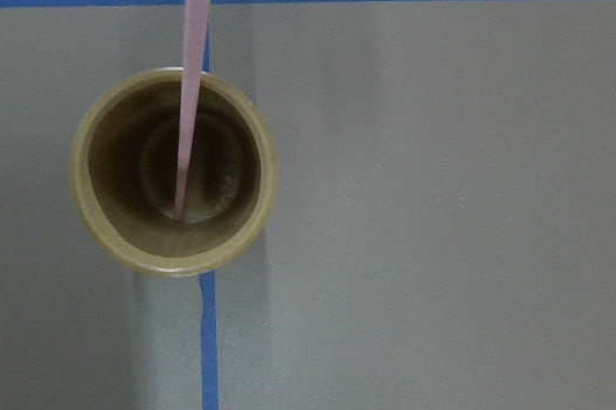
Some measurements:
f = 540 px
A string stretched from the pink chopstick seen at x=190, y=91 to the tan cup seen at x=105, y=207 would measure 6.3 cm.
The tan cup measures 8.2 cm across.
